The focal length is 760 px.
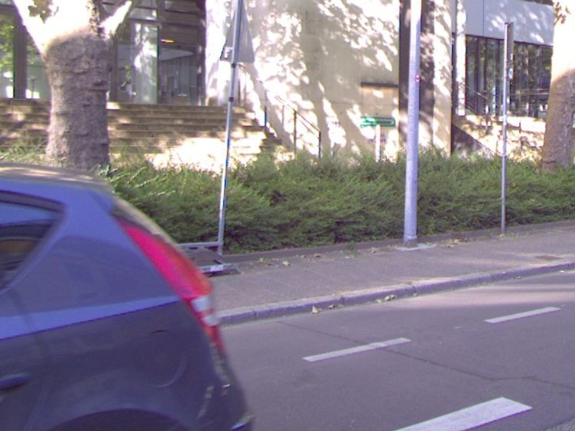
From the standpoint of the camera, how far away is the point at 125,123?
16550mm

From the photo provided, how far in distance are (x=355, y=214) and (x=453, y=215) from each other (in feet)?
6.19

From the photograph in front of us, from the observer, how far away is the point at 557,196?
41.6ft

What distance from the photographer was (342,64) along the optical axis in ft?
64.3

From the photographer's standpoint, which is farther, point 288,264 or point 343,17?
point 343,17

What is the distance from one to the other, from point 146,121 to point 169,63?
8.23m

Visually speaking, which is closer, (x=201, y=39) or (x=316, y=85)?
(x=316, y=85)

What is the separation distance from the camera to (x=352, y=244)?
33.3ft

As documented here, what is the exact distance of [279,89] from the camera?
1907 cm

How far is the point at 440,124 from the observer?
21615 mm

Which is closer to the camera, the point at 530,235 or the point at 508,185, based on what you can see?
the point at 530,235

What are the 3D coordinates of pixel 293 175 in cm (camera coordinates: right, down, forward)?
(11, -55, 1093)

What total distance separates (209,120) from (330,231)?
8492 mm

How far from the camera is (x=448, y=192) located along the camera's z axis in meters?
11.7

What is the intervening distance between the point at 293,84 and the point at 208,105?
218cm

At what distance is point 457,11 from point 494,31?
6834mm

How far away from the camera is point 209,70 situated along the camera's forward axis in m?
20.8

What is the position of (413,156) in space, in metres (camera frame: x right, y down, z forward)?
(2.14, -0.95, 12.72)

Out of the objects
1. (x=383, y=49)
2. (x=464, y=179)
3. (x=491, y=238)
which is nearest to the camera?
(x=491, y=238)

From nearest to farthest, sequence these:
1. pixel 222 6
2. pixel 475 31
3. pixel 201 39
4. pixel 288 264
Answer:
1. pixel 288 264
2. pixel 222 6
3. pixel 201 39
4. pixel 475 31

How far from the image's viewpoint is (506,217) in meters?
11.7

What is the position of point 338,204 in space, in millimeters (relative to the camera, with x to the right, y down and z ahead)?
(700, -141, 10388)

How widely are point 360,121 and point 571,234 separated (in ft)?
30.8
